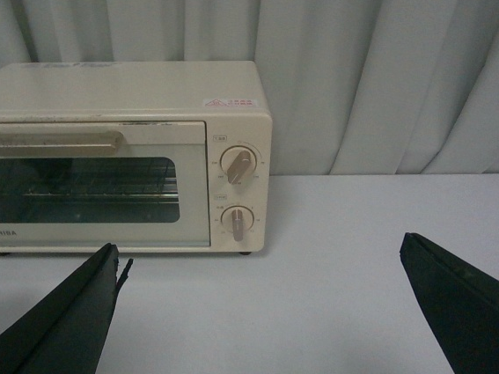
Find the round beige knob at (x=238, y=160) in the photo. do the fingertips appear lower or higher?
Lower
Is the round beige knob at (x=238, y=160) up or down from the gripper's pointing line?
Down
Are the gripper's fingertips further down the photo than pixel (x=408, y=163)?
Yep
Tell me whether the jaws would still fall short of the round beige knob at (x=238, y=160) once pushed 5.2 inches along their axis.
Yep
